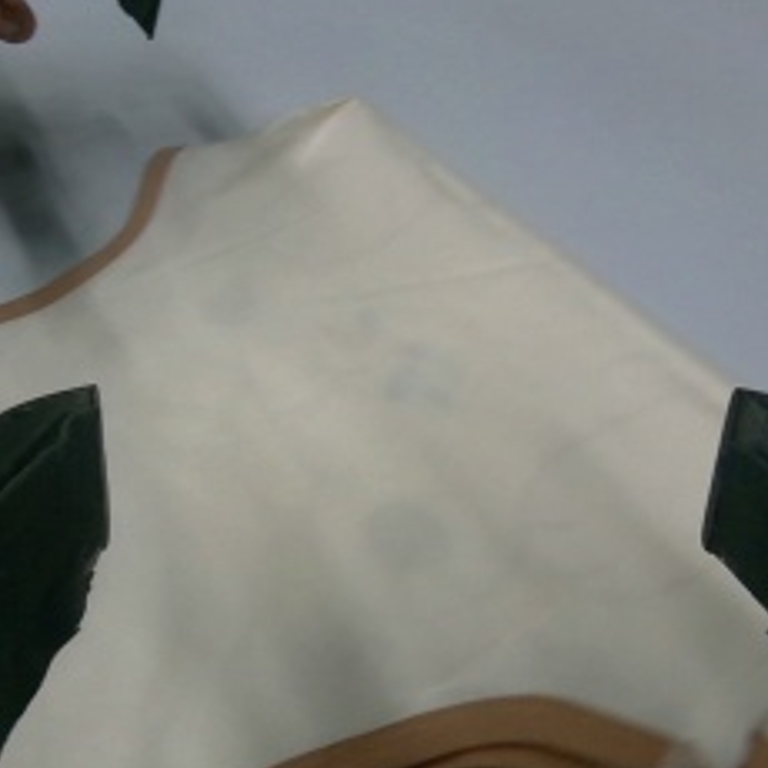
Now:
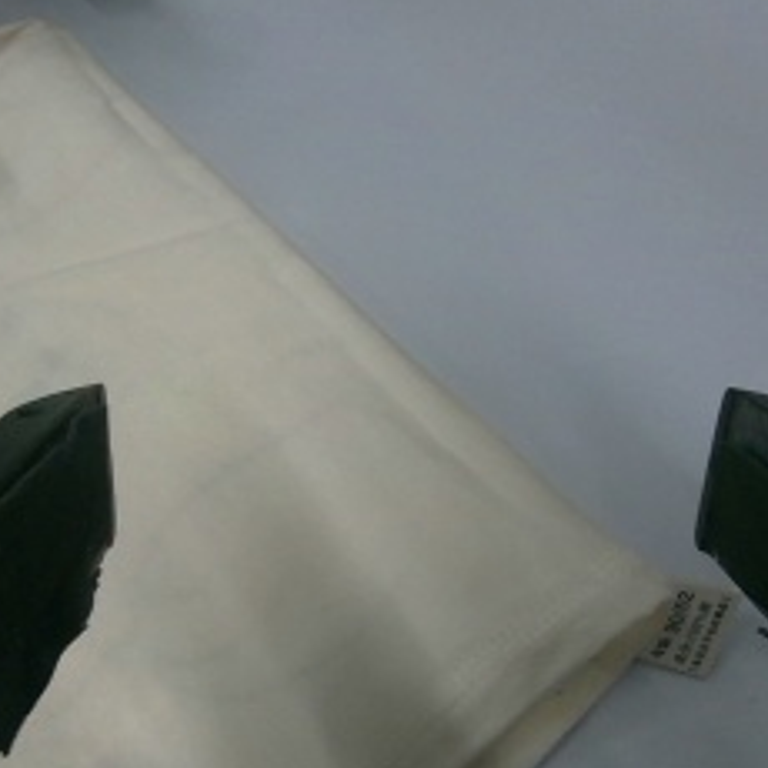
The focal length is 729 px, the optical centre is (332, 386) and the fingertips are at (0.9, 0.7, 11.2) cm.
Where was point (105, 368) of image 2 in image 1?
[461, 361]
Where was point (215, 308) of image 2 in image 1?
[544, 324]
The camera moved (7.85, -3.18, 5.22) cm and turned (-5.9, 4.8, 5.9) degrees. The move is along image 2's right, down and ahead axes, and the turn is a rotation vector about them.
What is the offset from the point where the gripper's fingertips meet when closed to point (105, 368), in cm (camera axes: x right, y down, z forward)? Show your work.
Same point in image 1: (461, 361)
Lens distortion: small
Corrected for the turn = (461, 361) rotated by (5.9, -4.8, -5.9) degrees = (393, 276)
Parallax in x = 393 − 105 = 288 px
Pixels from centre = 393 − 332 = 61 px
Depth = (focal length × move right − pixels from centre × move ahead) ÷ parallax = (729 × 7.85 − 61 × 5.22) ÷ 288 = (5722.65 − 318.42) ÷ 288 = 5404.23 ÷ 288 = 18.8 cm
Right of the camera = (x − centre x) × depth ÷ focal length = (105 − 332) × 18.8 ÷ 729 = -5.9 cm
Down from the camera = (y − centre y) × depth ÷ focal length = (368 − 386) × 18.8 ÷ 729 = -0.5 cm
From the fingertips = (right, down, depth) − fingertips = (-5.9, -0.5, 18.8) − (0.9, 0.7, 11.2) = (-6.8, -1.2, 7.6) cm
Would closing now pinch that exact spot? no
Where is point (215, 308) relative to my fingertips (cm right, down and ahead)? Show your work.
Same point in image 1: (544, 324)
Lens distortion: small
Corrected for the turn = (544, 324) rotated by (5.9, -4.8, -5.9) degrees = (471, 231)
Parallax in x = 471 − 215 = 256 px
Pixels from centre = 471 − 332 = 139 px
Depth = (focal length × move right − pixels from centre × move ahead) ÷ parallax = (729 × 7.85 − 139 × 5.22) ÷ 256 = (5722.65 − 725.58) ÷ 256 = 4997.07 ÷ 256 = 19.5 cm
Right of the camera = (x − centre x) × depth ÷ focal length = (215 − 332) × 19.5 ÷ 729 = -3.1 cm
Down from the camera = (y − centre y) × depth ÷ focal length = (308 − 386) × 19.5 ÷ 729 = -2.1 cm
From the fingertips = (right, down, depth) − fingertips = (-3.1, -2.1, 19.5) − (0.9, 0.7, 11.2) = (-4.0, -2.8, 8.3) cm
Would closing now pinch that exact spot? no
